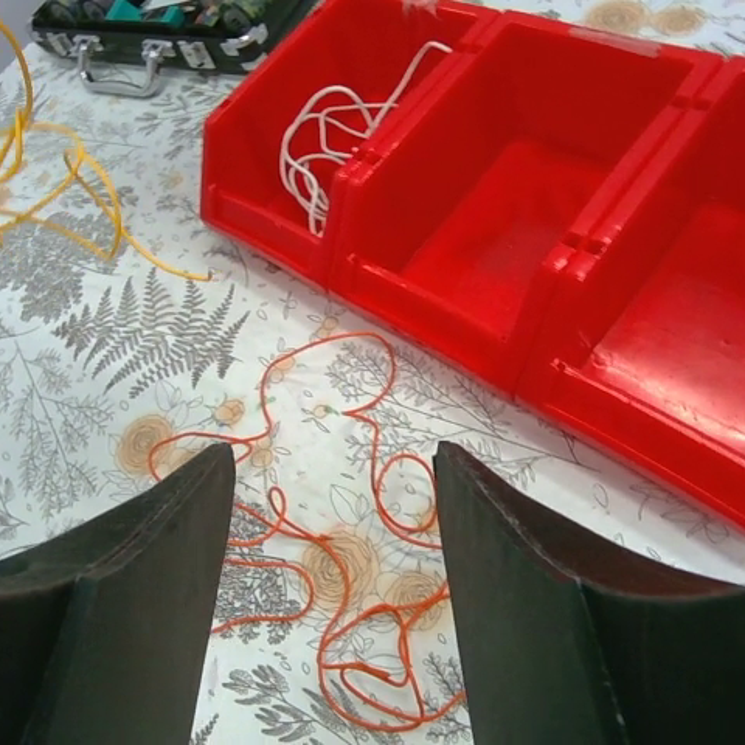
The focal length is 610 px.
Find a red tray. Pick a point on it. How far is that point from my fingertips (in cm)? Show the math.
Where the fingertips would meet: pixel (333, 457), depth ~ 14.9 cm
Red tray: pixel (629, 154), depth ~ 26.8 cm
Ahead = object depth - fingertip depth = 26.8 - 14.9 = 11.9 cm
Right of the fingertips ~ 13.0 cm
Down from the fingertips ~ -11.9 cm
Straight-line distance = sqrt(ahead**2 + right**2 + down**2) = sqrt(11.9**2 + 13.0**2 + (-11.9)**2) = 21.3 cm
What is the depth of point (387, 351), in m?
0.350
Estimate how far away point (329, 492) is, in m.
0.321
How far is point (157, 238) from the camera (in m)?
0.454
